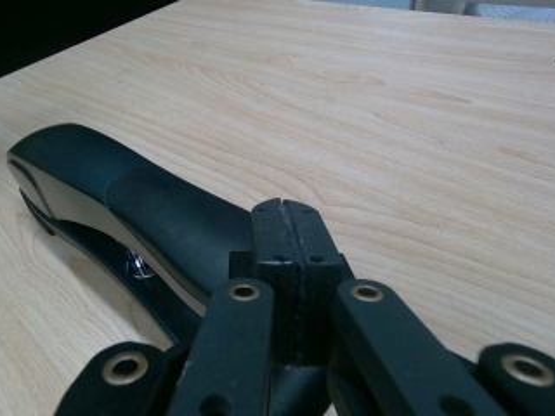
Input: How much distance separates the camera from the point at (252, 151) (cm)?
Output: 28.5
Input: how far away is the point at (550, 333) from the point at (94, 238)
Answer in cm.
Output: 22.6
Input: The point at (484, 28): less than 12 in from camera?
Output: No
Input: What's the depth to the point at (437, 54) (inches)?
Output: 14.8
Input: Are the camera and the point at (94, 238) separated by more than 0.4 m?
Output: No
